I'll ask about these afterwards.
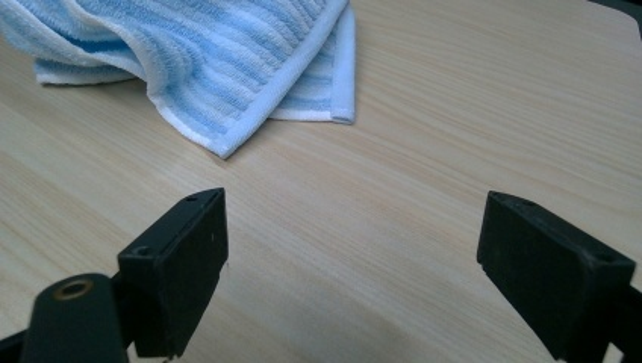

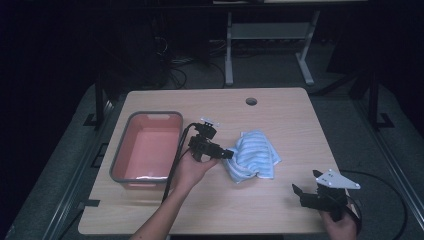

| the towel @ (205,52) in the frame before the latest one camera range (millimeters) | 184 |
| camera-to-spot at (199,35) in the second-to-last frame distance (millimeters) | 185 |
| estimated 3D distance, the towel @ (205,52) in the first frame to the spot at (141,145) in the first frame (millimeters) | 63 |
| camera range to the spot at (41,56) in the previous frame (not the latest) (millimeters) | 165 |
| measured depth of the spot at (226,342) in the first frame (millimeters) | 116 |
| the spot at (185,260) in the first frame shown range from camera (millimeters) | 72 |
